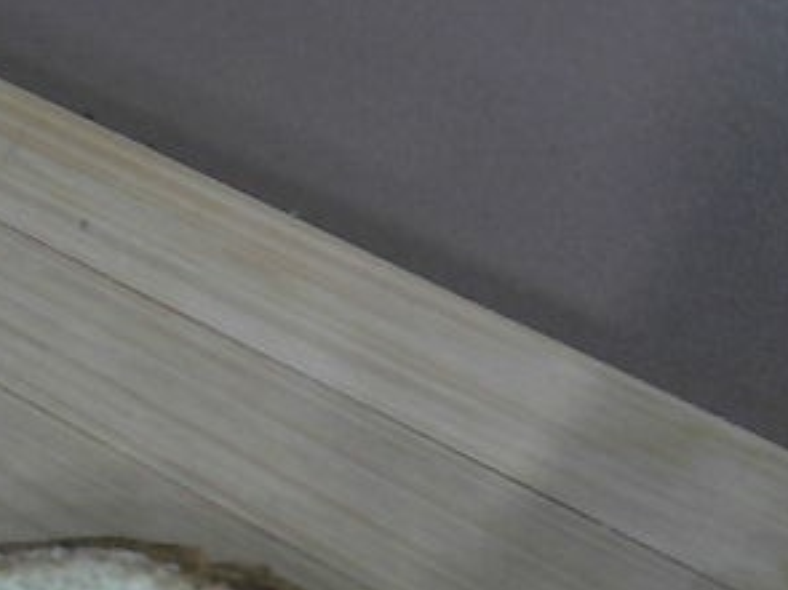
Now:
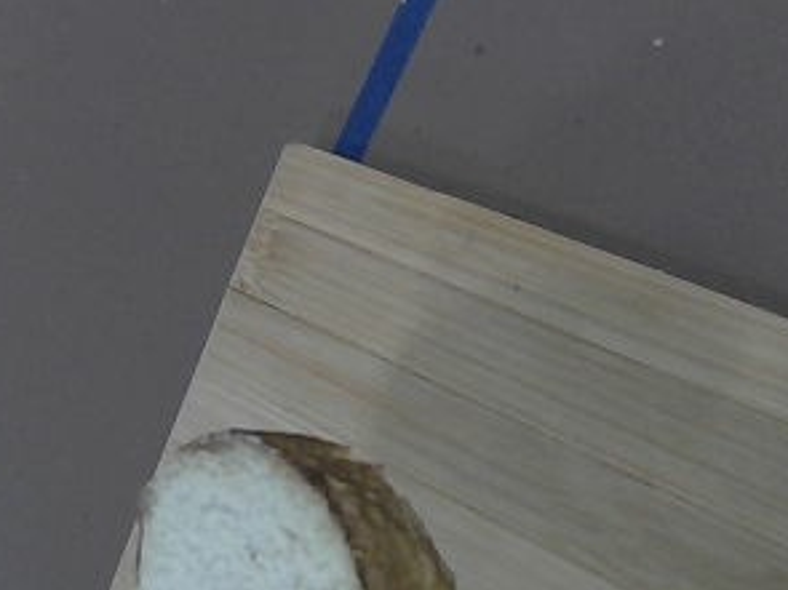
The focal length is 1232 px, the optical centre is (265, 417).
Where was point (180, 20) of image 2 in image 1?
out of view
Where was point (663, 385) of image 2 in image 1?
[293, 388]
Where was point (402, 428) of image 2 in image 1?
out of view
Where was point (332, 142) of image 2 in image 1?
out of view
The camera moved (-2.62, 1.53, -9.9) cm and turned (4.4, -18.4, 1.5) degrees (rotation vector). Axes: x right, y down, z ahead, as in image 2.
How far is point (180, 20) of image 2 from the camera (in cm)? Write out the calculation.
In image 1: out of view, so can't triangulate
Depth by eye: about 37.6 cm
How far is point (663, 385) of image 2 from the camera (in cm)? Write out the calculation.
In image 1: (293, 388)
Lens distortion: small
With the camera's turn undone = (293, 388) rotated by (-4.4, 18.4, -1.5) degrees = (707, 478)
Disparity in y = 478 - 385 = 93 px
Pixels from centre = 478 - 417 = 61 px
Depth = (focal length * move down - pixels from centre * move ahead) / disparity = (1232 * 1.53 - 61 * (-9.9)) / 93 = (1884.96 - (-603.9)) / 93 = 2488.86 / 93 = 26.8 cm
